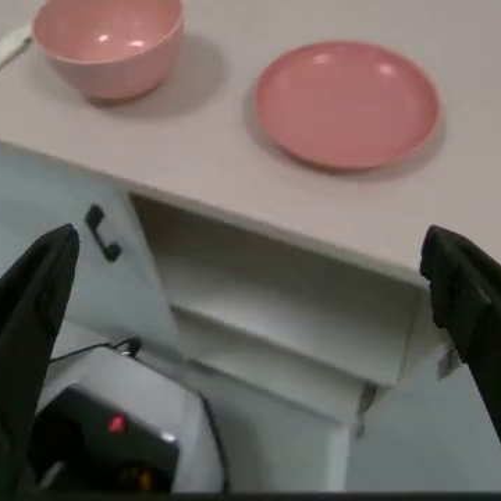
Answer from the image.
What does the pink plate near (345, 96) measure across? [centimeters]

It measures about 16.7cm.

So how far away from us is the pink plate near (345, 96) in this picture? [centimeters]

It's about 45.1cm away.

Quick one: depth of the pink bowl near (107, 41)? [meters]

0.492m.

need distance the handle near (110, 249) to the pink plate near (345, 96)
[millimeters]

Estimated: 329mm.

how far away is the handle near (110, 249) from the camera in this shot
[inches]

It's about 22.7in away.

